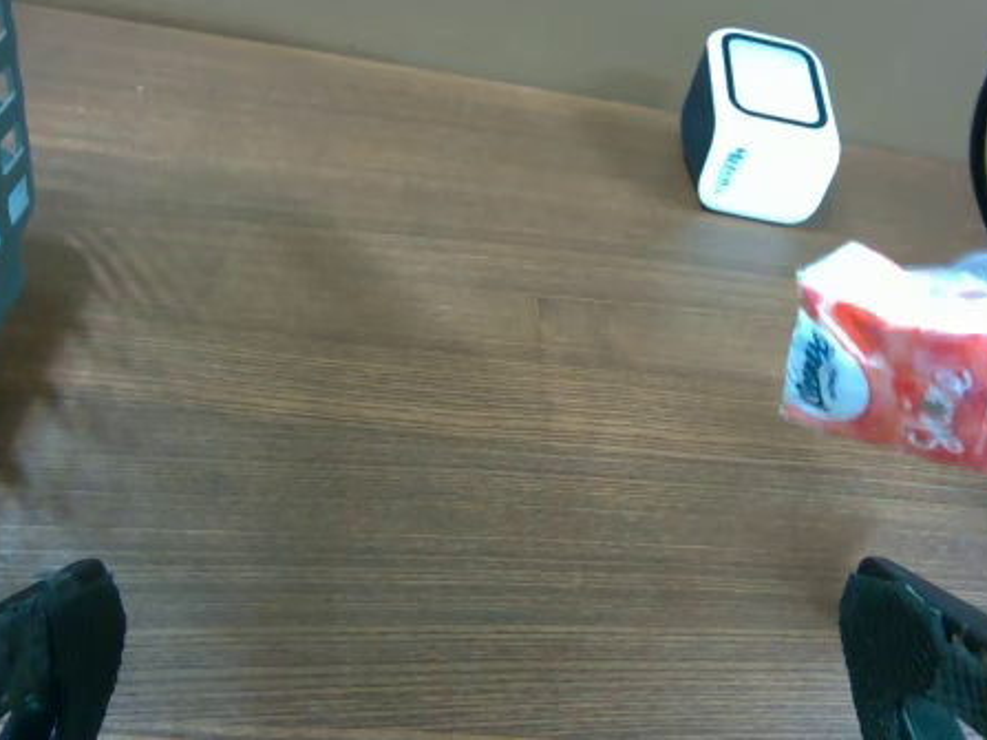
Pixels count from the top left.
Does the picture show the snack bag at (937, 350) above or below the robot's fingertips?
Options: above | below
above
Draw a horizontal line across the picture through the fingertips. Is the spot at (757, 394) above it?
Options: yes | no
yes
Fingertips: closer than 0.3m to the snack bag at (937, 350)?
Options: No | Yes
Yes
